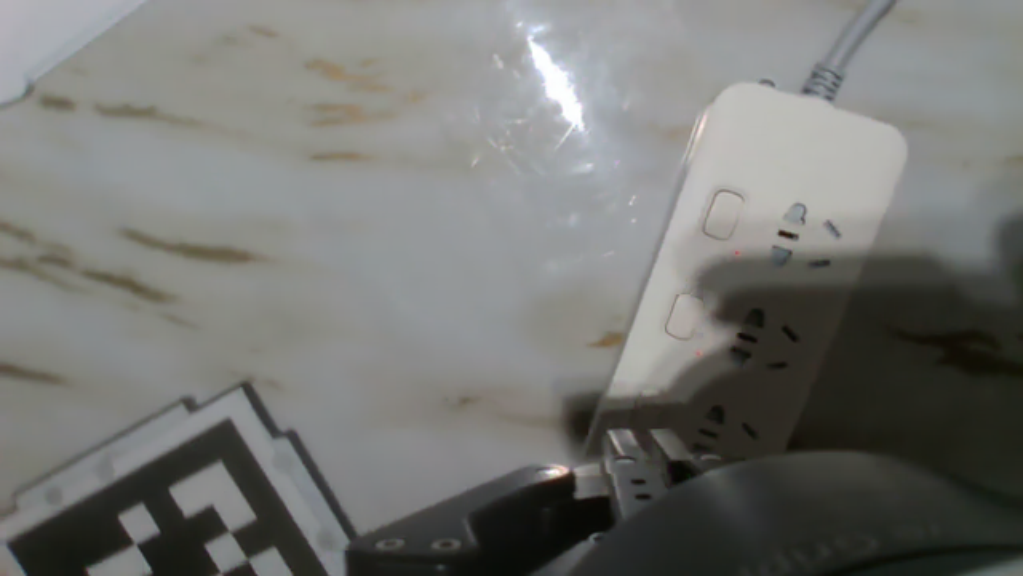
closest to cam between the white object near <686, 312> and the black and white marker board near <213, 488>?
the white object

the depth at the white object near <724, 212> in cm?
roughly 28.0 cm

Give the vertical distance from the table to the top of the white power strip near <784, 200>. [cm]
roughly 2.8 cm

